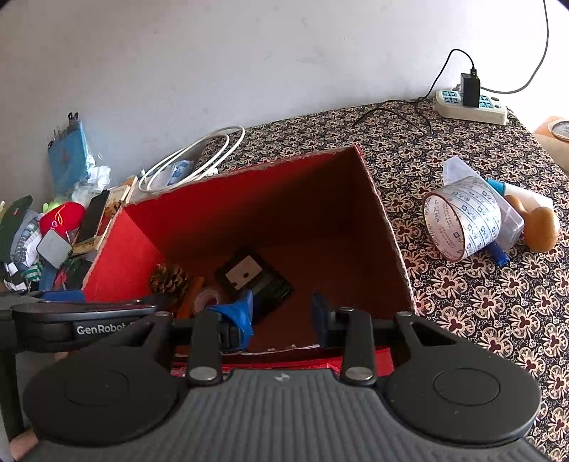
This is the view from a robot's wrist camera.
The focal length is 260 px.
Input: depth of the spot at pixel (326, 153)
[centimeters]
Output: 24.7 centimeters
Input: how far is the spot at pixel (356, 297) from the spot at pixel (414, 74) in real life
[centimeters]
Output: 54.7 centimeters
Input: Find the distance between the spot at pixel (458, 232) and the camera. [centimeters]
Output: 28.4 centimeters
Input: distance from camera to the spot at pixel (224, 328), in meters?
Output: 0.089 meters
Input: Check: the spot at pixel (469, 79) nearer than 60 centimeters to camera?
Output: yes
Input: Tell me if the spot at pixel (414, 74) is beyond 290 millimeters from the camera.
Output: yes
